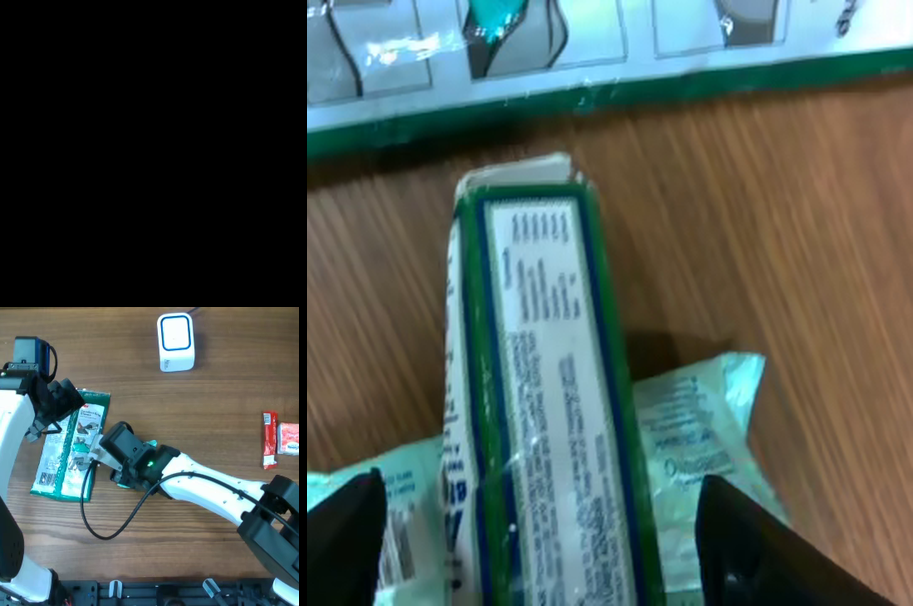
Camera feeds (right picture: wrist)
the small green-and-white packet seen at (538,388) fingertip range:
0.8 inches
